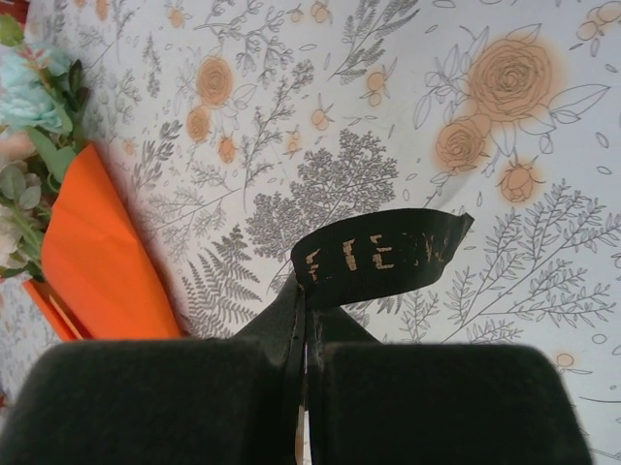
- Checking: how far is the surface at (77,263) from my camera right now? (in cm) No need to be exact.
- About 39 cm.
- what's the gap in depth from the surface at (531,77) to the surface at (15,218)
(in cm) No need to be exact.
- My estimate is 19 cm.
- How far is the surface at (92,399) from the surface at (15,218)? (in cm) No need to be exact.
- It's about 46 cm.
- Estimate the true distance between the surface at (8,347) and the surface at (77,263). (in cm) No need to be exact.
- Around 49 cm, point to point.
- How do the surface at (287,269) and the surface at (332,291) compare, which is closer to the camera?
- the surface at (332,291)
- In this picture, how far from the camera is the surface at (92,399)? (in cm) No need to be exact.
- Roughly 3 cm from the viewpoint.
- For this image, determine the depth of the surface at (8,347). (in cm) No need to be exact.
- It's 71 cm away.
